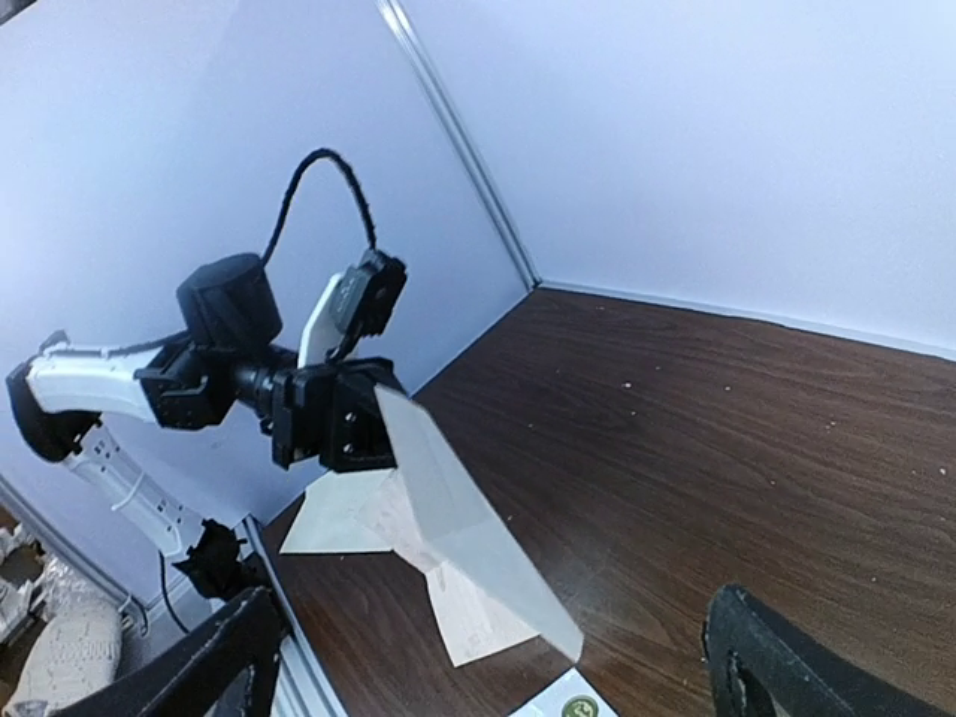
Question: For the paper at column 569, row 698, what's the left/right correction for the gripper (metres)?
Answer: 0.07 m to the right, approximately.

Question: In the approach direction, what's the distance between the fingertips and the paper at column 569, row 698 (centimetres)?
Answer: 15 cm ahead.

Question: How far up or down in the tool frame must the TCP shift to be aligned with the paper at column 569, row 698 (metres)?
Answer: Go 0.33 m down.

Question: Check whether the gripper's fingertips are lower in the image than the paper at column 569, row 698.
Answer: No.

